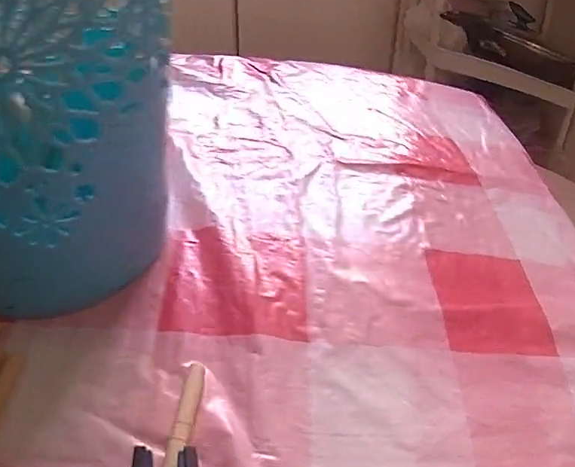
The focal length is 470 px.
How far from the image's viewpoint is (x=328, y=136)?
280 millimetres

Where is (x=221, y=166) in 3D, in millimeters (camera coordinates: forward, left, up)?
(243, 33, 36)

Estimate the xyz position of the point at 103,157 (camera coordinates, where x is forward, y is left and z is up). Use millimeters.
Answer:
(134, 55, 25)

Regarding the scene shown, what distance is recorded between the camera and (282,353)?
0.16 meters

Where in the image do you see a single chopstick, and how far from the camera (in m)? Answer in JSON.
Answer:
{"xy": [186, 407], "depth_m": 0.135}

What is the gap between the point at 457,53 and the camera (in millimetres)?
839

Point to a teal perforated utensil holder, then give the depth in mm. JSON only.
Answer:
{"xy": [9, 117], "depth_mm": 106}

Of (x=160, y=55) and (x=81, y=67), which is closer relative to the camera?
(x=81, y=67)

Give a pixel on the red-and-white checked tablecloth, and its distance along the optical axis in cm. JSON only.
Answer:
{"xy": [393, 312], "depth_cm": 17.8}

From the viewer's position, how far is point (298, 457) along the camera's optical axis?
12.7 cm

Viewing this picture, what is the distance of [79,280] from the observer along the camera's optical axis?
0.15 metres

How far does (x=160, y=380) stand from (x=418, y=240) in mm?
134

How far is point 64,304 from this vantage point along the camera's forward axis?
15.5 centimetres

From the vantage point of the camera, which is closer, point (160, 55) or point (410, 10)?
point (160, 55)

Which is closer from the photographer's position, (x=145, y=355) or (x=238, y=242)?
(x=145, y=355)

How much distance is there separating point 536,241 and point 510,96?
0.91 metres

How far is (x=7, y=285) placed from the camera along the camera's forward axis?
0.14 m

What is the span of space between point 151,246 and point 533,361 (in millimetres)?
162

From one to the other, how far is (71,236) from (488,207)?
0.698 ft

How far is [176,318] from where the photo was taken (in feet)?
0.54
